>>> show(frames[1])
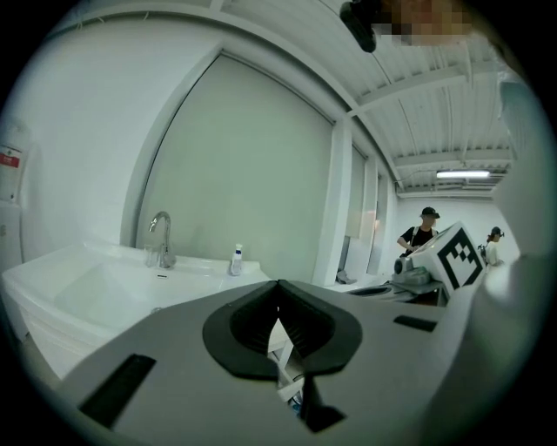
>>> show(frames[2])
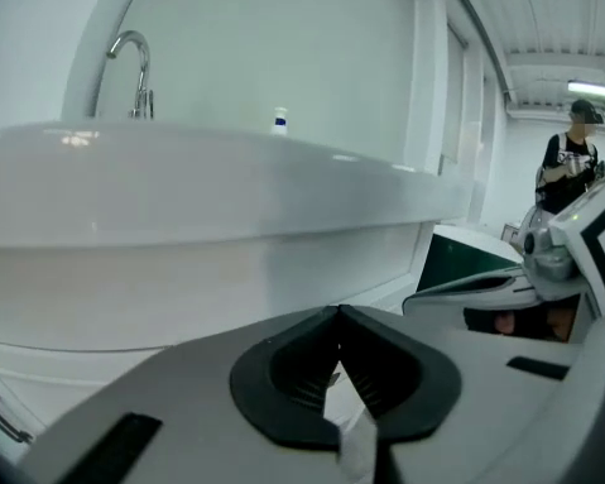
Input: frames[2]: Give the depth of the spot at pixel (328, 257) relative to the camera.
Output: 0.17m
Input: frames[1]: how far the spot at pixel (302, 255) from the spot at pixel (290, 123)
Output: 1.23m
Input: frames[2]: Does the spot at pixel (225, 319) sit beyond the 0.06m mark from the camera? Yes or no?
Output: yes
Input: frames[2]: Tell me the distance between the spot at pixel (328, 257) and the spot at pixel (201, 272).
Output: 0.10m
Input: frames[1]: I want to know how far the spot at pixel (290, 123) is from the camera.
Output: 1.04m
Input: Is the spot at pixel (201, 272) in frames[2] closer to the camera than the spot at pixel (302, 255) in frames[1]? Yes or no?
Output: yes
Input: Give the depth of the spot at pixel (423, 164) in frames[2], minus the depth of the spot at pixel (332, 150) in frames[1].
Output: -0.43m
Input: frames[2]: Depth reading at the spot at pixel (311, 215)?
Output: 0.10m
